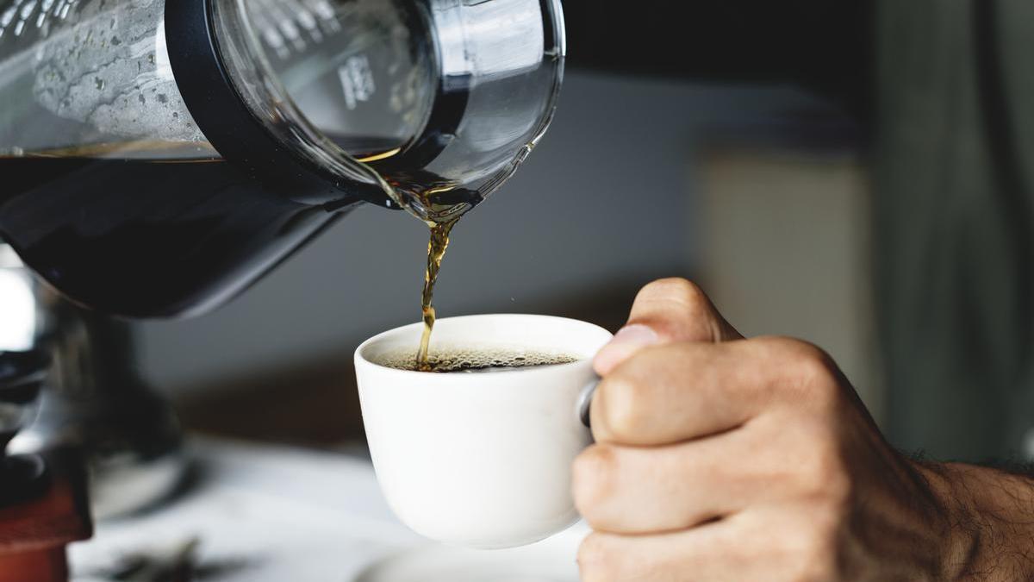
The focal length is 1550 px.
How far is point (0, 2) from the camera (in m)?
0.518
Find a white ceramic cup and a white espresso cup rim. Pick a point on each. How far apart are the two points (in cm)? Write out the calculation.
White ceramic cup: pixel (480, 428), depth ≈ 44.8 cm
White espresso cup rim: pixel (470, 319), depth ≈ 50.9 cm
Offset in the image plane ≈ 3.1 cm
Depth offset = 50.9 - 44.8 = 6.1 cm
Straight-line distance = √(offset in the image plane² + depth offset²) = √(3.1² + 6.1²) = 6.8 cm
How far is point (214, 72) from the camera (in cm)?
46.1
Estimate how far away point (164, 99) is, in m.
0.489
